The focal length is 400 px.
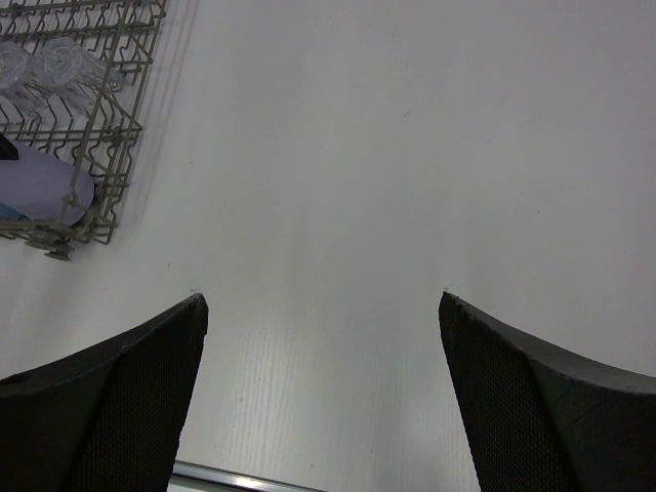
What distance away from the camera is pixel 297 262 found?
0.450 meters

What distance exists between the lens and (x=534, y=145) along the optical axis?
1.432ft

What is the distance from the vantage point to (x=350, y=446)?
386 mm

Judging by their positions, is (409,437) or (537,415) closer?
(537,415)

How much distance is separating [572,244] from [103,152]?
59.2 centimetres

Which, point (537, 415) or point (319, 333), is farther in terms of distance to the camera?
point (319, 333)

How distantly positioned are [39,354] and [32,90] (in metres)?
0.343

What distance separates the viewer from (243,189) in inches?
19.34

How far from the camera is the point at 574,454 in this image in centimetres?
6.8

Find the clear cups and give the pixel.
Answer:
(46,67)

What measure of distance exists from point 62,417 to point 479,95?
1.645 feet

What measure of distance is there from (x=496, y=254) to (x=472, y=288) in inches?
1.74

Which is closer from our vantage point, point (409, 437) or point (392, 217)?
point (409, 437)

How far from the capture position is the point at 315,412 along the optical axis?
401 millimetres

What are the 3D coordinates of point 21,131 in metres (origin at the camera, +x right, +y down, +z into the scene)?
(-0.456, -0.172, 0.592)

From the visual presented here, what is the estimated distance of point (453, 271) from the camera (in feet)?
1.359

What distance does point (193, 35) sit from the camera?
0.584 metres

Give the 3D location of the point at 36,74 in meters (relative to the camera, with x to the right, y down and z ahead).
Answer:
(-0.360, -0.214, 0.492)
